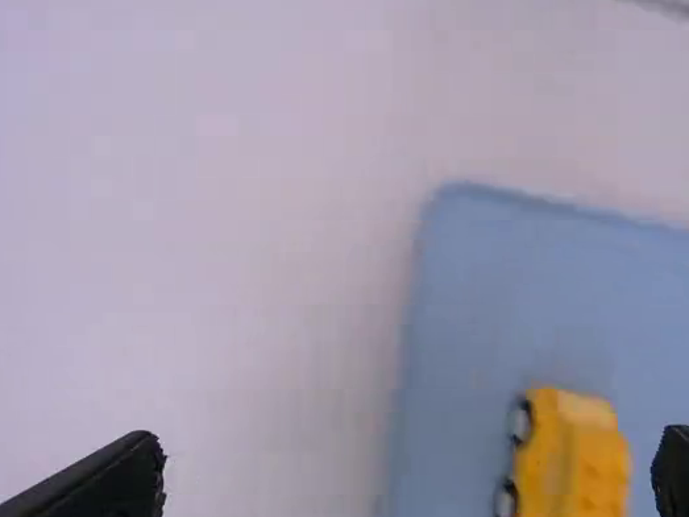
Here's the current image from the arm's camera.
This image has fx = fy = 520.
In the camera image, which side of the yellow taxi is the hand on: right or left?
left

Relative to the blue tray located at column 473, row 248, where is the yellow taxi located at column 575, row 478 along the camera's left/right, up/down and forward/back axes? Report lengths in centimeters.
right 4.3 cm / down 12.3 cm / back 8.0 cm

